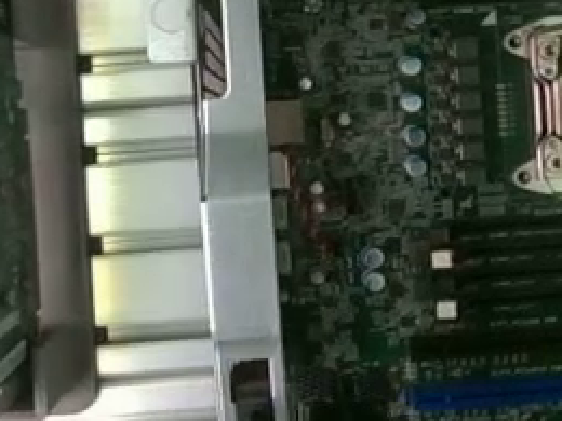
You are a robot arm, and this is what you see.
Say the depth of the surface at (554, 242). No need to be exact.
approx. 14 in
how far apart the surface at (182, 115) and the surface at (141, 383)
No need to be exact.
approx. 5 in
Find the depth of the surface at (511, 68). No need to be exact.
approx. 14 in
